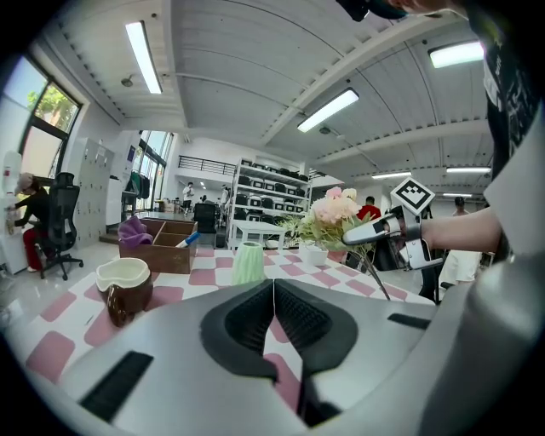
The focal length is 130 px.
Prompt: Along the viewing direction, how far away is the vase seen at x=249, y=261? In cm, please. Round it. Don't use digits.
Response: nineteen centimetres

Prompt: How far is pixel x=272, y=127 from where the picture was taken? In cm, please. Round it. Don't use digits.
Response: two hundred fifty-two centimetres

Prompt: How much distance separates the camera from pixel x=329, y=124? In cm, please. Round it. Don't use digits.
Response: two hundred eighteen centimetres

Prompt: Find the real distance, not the image one, between pixel x=329, y=124 and pixel x=353, y=137. In cm, please. Round it. Don't use digits.
Response: seventy-one centimetres

Prompt: which is deeper pixel x=353, y=137 or pixel x=375, y=231
Response: pixel x=353, y=137

Prompt: Looking at this photo, what's the depth of pixel x=375, y=144? In cm, please. Round it. Don't use digits.
Response: two hundred eighteen centimetres

